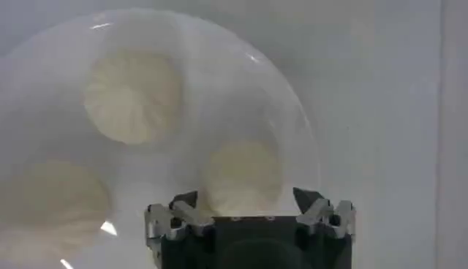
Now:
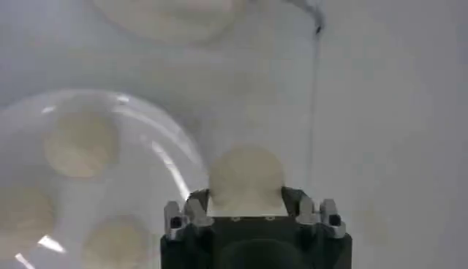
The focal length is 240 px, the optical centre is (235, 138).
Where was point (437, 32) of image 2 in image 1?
out of view
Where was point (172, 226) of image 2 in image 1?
on the gripper
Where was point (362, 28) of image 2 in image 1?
out of view
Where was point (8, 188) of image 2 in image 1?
[45, 162]
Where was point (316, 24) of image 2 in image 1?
out of view
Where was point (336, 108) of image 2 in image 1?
out of view
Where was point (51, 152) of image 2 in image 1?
[95, 109]
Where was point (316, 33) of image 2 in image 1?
out of view
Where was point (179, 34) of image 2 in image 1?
out of view
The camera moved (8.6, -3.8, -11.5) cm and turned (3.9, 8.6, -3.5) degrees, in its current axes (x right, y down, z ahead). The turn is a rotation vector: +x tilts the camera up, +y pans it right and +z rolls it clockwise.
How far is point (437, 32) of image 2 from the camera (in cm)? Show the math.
In image 1: out of view, so can't triangulate
Depth by eye ≈ 68.6 cm
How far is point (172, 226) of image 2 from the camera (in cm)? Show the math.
In image 1: it moves with the camera, so can't triangulate
Depth by eye ≈ 12.5 cm
